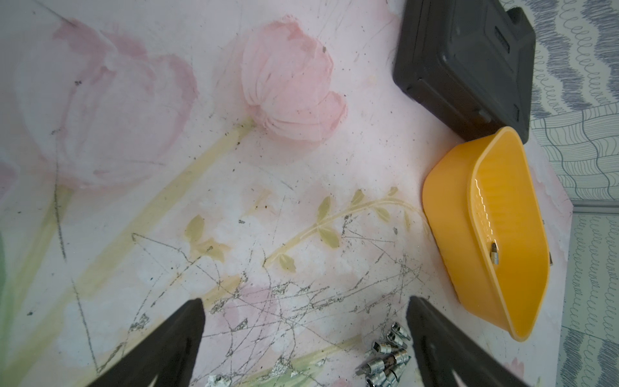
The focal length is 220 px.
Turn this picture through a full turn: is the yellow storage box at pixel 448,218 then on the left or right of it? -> right
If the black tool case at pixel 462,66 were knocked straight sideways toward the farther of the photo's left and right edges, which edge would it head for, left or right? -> left
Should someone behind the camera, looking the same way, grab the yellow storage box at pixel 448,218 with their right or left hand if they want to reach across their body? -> left
